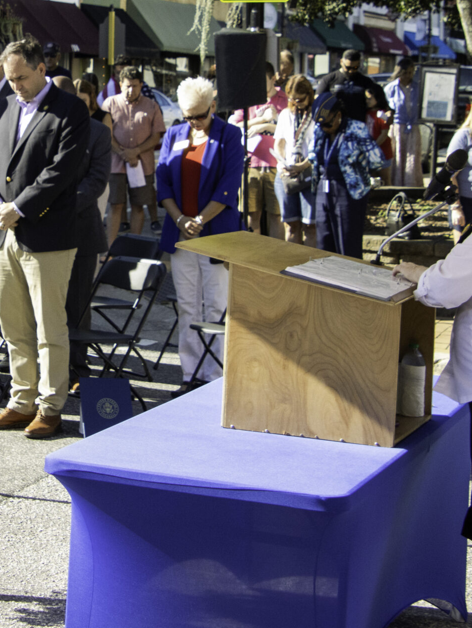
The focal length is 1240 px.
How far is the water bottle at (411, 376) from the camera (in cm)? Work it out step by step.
Edge pixels: (412, 344), (410, 416)
True size across the view ~ 24.6 cm
Apparent size = sqrt((412 - 410)**2 + (416 - 344)**2) = 72 px
Distance = focal length * true size / apparent size = 1240 * 24.6 / 72 = 423.7 cm
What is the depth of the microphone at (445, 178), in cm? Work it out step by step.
Edge pixels: (458, 149), (440, 199)
True size across the view ~ 31.3 cm
Apparent size = sqrt((458 - 440)**2 + (199 - 149)**2) = 53 px
Distance = focal length * true size / apparent size = 1240 * 31.3 / 53 = 732.3 cm
